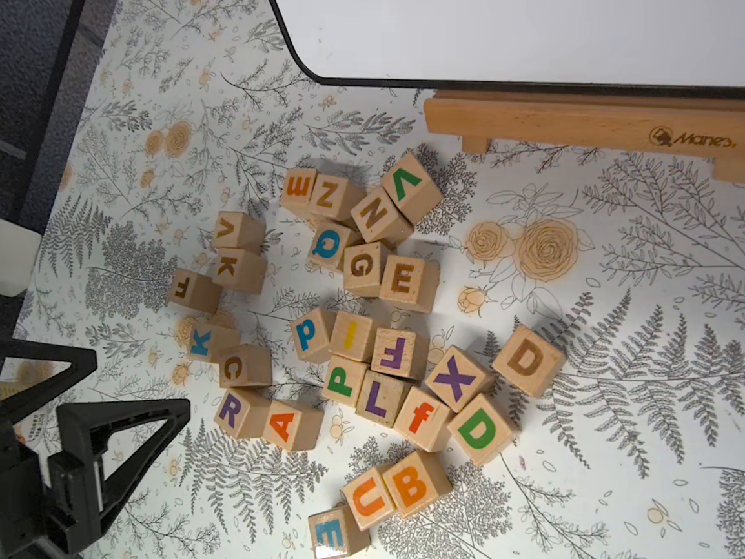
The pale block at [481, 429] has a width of 31 mm.
